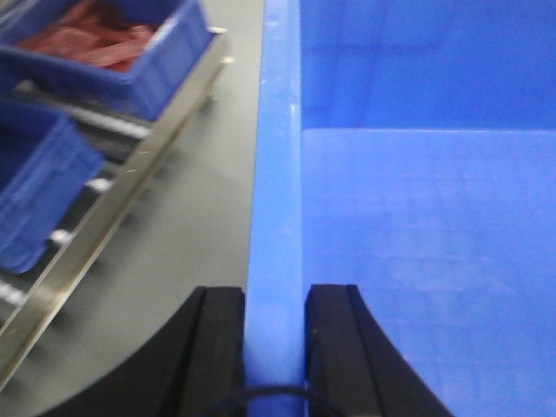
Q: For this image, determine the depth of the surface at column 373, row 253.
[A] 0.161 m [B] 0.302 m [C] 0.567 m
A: [B] 0.302 m
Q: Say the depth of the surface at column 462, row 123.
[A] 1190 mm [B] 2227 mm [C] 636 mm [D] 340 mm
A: [D] 340 mm
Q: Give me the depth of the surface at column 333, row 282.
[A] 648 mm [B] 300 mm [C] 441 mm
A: [B] 300 mm
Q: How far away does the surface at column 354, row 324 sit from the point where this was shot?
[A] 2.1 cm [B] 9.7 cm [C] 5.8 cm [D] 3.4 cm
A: [B] 9.7 cm
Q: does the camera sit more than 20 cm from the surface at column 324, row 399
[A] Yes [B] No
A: [B] No
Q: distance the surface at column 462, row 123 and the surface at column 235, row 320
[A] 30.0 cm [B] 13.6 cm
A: [A] 30.0 cm
